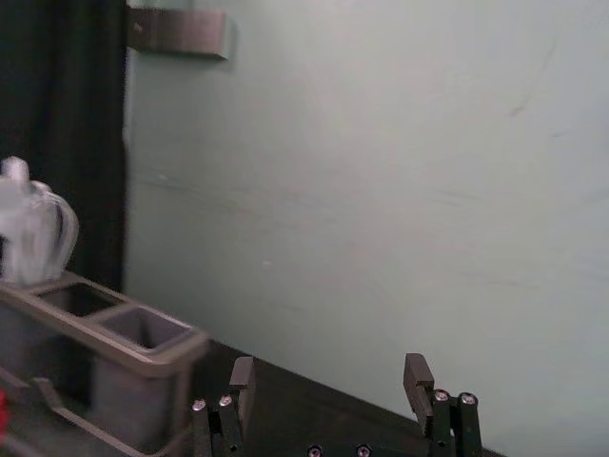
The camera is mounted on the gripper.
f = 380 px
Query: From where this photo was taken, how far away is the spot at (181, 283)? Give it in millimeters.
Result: 982 millimeters
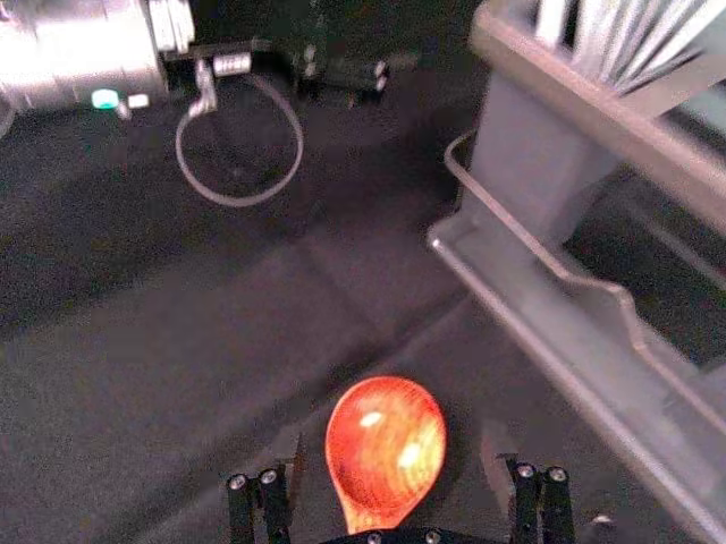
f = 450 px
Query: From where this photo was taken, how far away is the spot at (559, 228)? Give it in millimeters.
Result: 237 millimeters
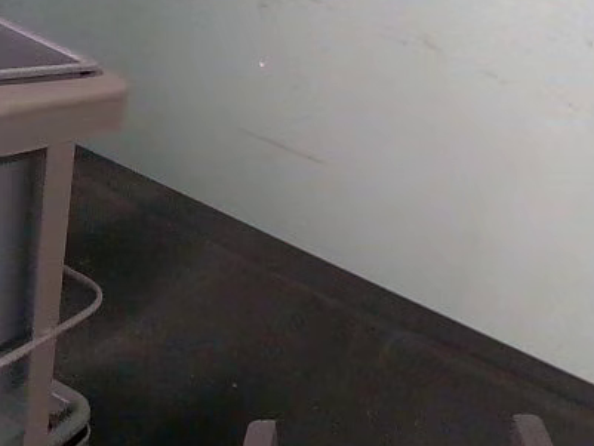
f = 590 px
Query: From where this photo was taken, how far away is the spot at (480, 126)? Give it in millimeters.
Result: 655 millimeters
